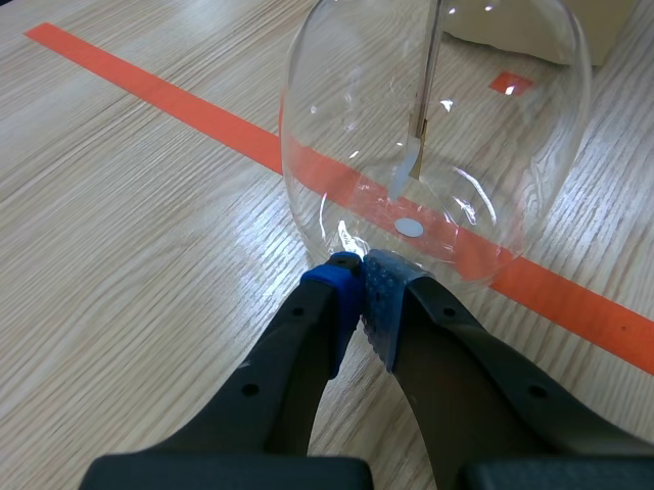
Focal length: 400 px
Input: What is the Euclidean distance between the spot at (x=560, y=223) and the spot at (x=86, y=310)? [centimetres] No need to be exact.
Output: 20 centimetres
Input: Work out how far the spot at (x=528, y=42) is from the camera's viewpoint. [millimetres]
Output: 227 millimetres
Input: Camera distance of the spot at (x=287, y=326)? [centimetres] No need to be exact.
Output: 10 centimetres
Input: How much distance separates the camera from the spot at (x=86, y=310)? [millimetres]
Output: 167 millimetres
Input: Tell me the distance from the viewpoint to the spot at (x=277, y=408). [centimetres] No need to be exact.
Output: 8 centimetres
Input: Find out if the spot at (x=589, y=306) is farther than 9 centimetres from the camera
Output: yes
